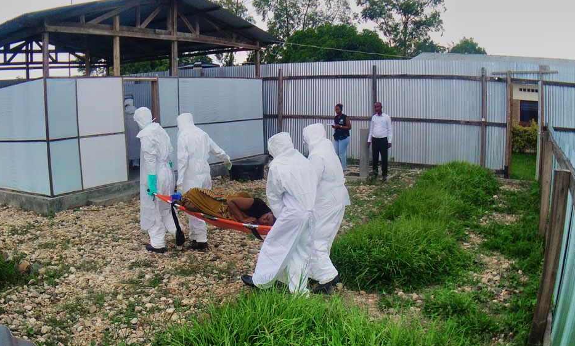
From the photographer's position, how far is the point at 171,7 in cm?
1149

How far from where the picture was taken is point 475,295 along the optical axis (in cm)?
520

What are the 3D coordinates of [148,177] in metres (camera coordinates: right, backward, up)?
(-1.82, -7.00, -0.06)

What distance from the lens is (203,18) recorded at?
1239 cm

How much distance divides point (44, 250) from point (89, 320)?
2442 mm

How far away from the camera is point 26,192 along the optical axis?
368 inches

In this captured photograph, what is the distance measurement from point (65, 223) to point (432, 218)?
5490mm

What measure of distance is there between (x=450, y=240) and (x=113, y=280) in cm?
384

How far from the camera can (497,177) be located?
1129 centimetres

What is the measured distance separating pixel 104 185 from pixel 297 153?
5732 millimetres

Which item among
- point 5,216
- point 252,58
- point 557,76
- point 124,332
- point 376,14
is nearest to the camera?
point 124,332

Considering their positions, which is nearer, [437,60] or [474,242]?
[474,242]

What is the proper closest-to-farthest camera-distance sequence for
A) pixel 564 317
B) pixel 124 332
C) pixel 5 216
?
pixel 564 317
pixel 124 332
pixel 5 216

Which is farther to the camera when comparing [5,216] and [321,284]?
[5,216]

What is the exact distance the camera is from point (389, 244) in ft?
19.1

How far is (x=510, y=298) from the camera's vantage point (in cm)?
513

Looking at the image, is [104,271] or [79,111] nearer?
[104,271]

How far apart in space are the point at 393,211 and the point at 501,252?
5.23 ft

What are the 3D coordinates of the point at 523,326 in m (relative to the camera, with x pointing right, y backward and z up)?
(1.96, -4.47, -1.28)

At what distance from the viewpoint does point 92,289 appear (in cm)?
569

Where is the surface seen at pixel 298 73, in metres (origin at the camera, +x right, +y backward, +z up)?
(0.29, -13.84, 2.56)

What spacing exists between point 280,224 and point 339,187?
969mm

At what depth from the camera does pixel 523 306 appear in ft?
15.8
